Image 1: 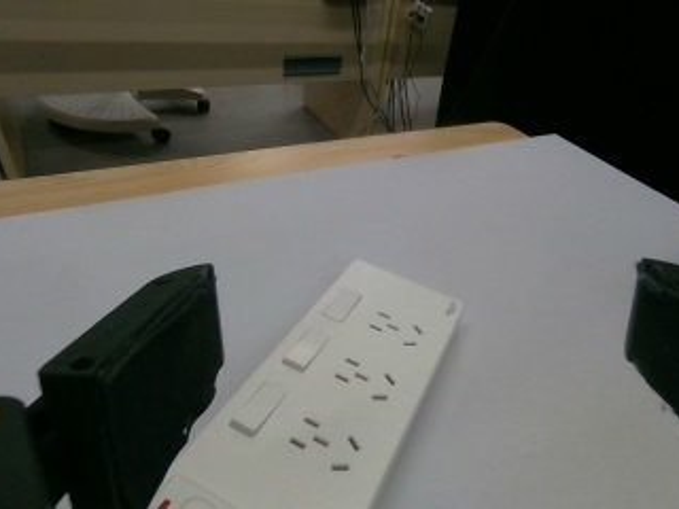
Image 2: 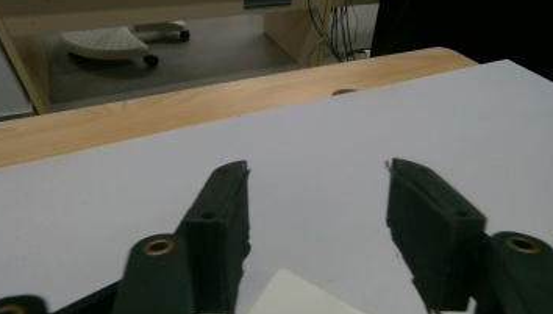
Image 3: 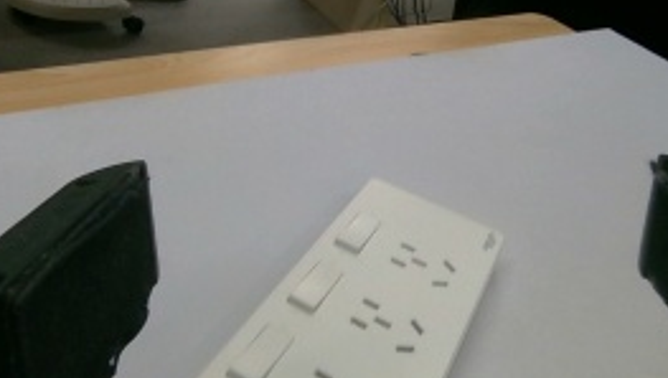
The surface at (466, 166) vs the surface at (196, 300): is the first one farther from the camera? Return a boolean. true
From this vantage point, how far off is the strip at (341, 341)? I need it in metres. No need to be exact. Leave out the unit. 0.24
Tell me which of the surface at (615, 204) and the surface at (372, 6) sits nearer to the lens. surface at (615, 204)
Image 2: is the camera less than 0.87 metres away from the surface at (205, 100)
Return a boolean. true
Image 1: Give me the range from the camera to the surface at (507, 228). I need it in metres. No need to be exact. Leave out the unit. 0.44
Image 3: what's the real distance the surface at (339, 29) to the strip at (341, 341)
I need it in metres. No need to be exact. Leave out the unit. 1.95
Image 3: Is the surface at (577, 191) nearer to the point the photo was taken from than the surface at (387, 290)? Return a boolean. false
